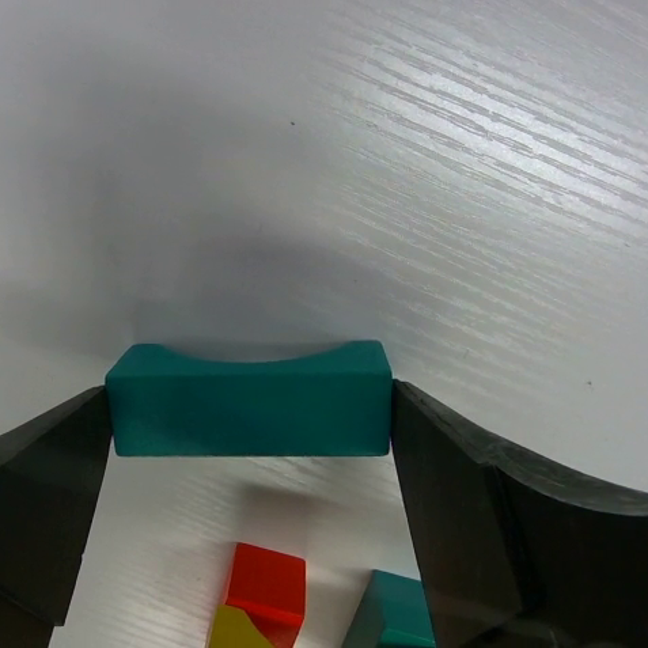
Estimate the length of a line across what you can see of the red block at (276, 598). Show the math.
Real size ≈ 2.5 cm
Edges: (227, 588), (305, 605)
Size in the image = √((305 - 227)² + (605 - 588)²) = 80 px
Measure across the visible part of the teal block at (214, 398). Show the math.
Real size ≈ 7.5 cm
Edges: (109, 398), (390, 398)
Size in the image = 390 - 109 = 281 px
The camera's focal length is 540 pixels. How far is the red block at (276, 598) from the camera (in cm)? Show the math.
Distance from the camera = focal length · real size / size in the image = 540 · 2.5 / 80 = 16.9 cm
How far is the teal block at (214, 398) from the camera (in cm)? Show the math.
Distance from the camera = focal length · real size / size in the image = 540 · 7.5 / 281 = 14.4 cm
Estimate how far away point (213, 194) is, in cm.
14.9
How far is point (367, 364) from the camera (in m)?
0.143
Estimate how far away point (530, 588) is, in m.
0.068
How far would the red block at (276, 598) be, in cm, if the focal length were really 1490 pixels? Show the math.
Distance from the camera = focal length · real size / size in the image = 1490 · 2.5 / 80 = 46.6 cm
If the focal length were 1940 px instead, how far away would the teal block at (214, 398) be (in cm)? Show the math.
Distance from the camera = focal length · real size / size in the image = 1940 · 7.5 / 281 = 51.8 cm
